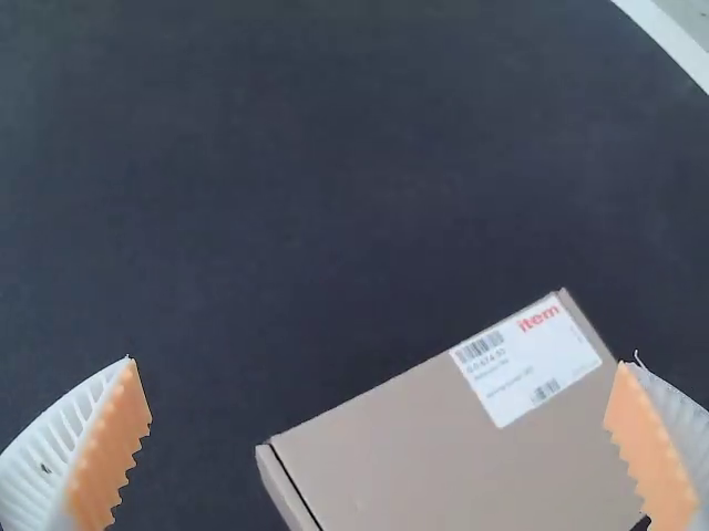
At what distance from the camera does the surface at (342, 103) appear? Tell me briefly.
Approximately 48.9 cm.
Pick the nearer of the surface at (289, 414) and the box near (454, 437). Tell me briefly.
The box near (454, 437) is closer.
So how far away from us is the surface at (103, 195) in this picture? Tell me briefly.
Roughly 40.7 cm from the viewpoint.
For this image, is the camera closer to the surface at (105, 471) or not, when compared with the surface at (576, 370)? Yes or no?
Yes
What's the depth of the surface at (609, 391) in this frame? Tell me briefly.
It's about 28.1 cm away.
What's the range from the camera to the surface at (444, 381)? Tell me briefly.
About 27.1 cm.
